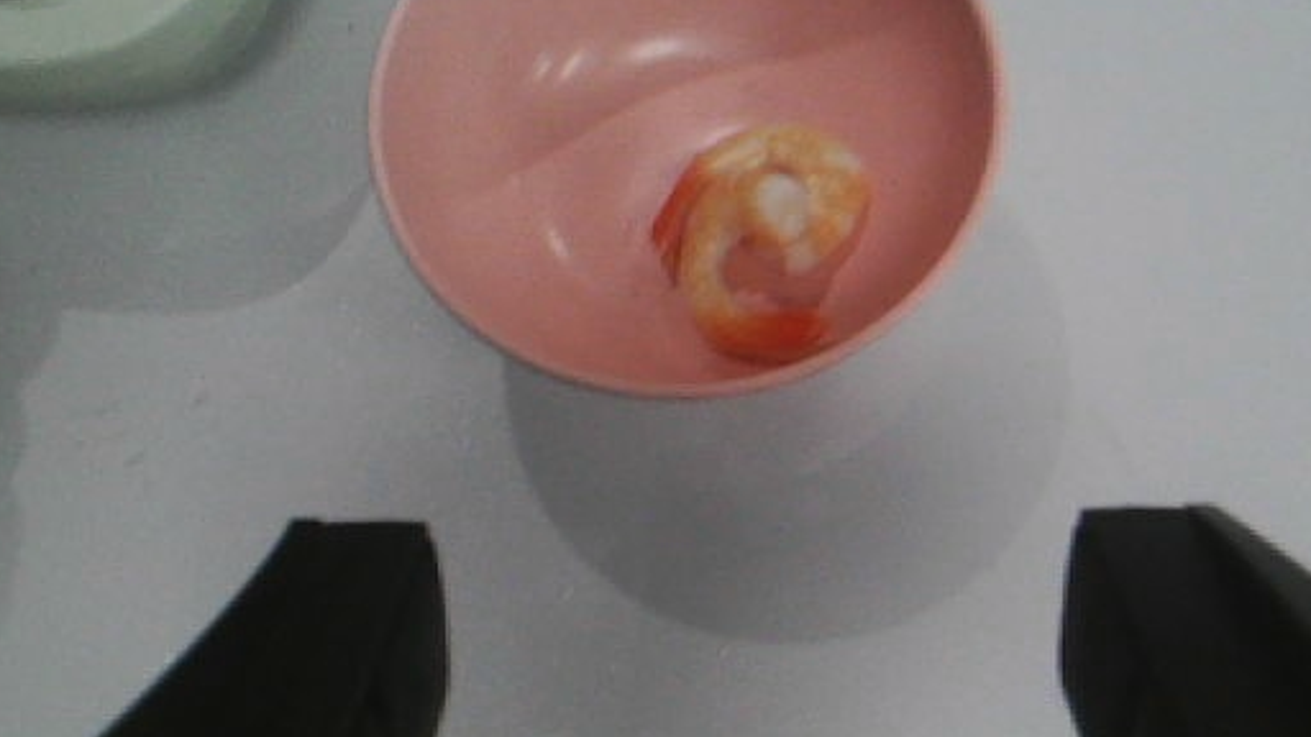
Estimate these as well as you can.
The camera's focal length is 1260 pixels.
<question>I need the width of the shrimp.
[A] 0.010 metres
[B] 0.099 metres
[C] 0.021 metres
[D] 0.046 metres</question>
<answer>[D] 0.046 metres</answer>
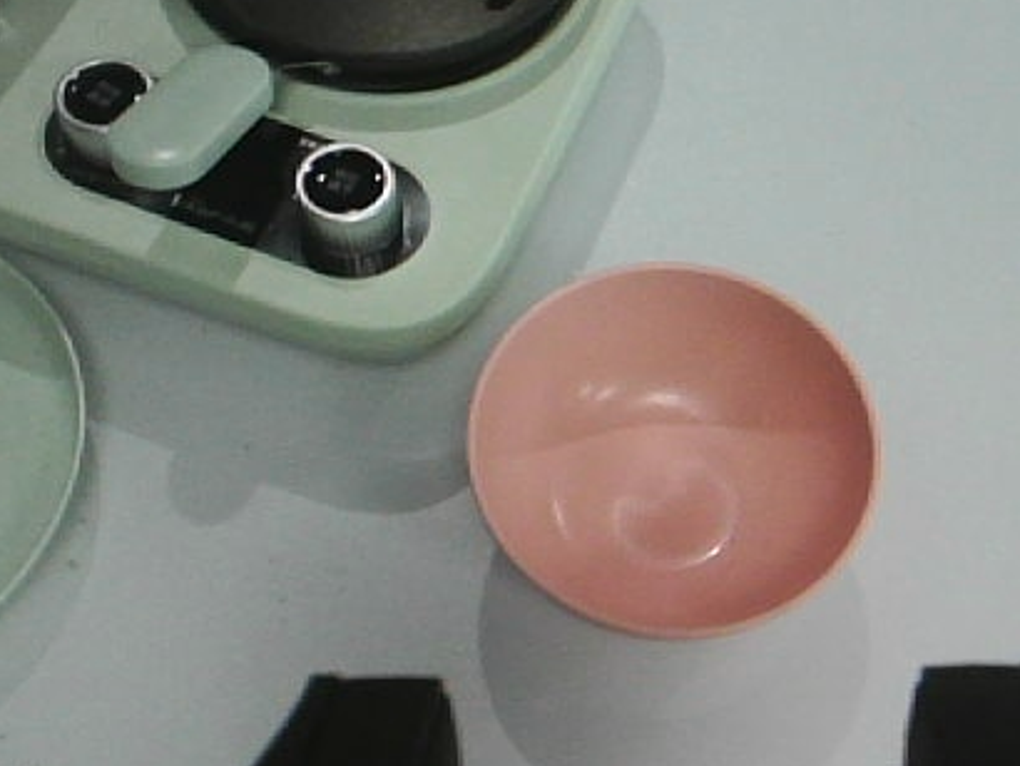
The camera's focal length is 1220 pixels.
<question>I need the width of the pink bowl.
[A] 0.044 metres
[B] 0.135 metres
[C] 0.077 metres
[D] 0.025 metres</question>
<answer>[B] 0.135 metres</answer>
